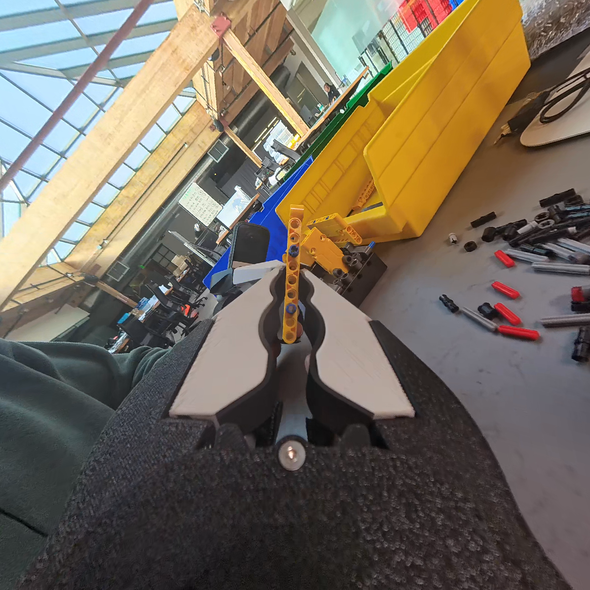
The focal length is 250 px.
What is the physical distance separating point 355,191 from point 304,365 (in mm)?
317

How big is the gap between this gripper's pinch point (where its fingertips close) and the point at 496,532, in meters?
0.128

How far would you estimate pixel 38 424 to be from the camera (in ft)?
0.775

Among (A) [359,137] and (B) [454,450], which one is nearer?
(B) [454,450]

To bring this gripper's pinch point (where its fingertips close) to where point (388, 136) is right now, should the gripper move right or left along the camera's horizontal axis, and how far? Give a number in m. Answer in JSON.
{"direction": "right", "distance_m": 0.076}

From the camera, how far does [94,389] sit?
1.113ft

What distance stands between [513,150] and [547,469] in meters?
0.255

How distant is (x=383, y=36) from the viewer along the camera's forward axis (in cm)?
401.2

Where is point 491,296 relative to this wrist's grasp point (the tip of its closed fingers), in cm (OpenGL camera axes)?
(12.2, -1.5, -0.1)

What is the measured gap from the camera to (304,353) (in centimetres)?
26.8

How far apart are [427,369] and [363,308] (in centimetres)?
16.7

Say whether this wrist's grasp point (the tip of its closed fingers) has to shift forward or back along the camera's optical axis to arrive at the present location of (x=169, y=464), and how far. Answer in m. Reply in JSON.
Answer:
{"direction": "back", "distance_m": 0.102}

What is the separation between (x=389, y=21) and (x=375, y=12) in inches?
10.82

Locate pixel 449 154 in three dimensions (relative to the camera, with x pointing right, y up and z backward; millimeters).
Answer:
(151, 137, -242)

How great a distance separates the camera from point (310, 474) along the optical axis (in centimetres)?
4.9

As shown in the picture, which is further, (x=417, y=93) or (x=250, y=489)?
(x=417, y=93)

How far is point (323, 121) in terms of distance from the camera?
2.930m

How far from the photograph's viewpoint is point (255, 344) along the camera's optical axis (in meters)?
0.083

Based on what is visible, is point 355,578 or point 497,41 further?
point 497,41

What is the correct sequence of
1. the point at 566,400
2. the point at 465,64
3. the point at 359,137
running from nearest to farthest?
the point at 566,400, the point at 465,64, the point at 359,137

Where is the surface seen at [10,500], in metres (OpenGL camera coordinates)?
(-0.216, -0.156, -0.188)

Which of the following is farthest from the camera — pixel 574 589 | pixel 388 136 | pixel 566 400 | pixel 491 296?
pixel 388 136

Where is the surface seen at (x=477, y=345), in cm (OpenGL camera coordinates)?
(10.5, -2.9, -14.2)

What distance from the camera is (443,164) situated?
0.241 metres

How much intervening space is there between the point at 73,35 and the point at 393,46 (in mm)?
5172

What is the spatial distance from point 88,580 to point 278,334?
0.664ft

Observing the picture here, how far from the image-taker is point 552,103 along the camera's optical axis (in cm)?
20.5
